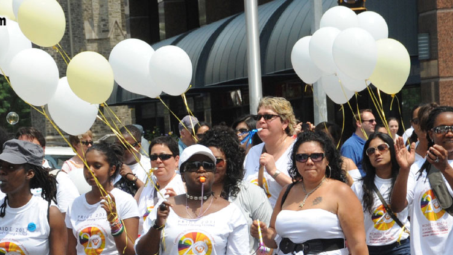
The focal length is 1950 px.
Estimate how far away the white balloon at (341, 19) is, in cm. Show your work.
Endpoints: (321, 18), (358, 22)
Real size: about 36.0 cm
Apparent size = sqrt((358 - 321)^2 + (22 - 18)^2) = 37 px
Distance = focal length * real size / apparent size = 1950 * 36.0 / 37 = 1897.3 cm
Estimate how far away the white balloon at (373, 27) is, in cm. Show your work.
Endpoints: (358, 14), (387, 37)
Real size: about 36.3 cm
Apparent size = sqrt((387 - 358)^2 + (37 - 14)^2) = 37 px
Distance = focal length * real size / apparent size = 1950 * 36.3 / 37 = 1913.1 cm
